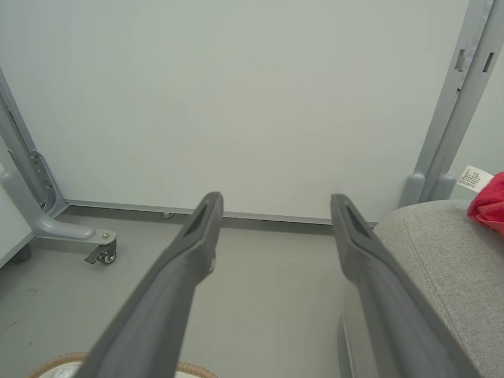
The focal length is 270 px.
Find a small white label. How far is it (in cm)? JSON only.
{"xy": [476, 178], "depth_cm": 30.9}
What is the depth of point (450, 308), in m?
0.247
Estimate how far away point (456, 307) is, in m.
0.245
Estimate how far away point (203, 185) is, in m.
0.709
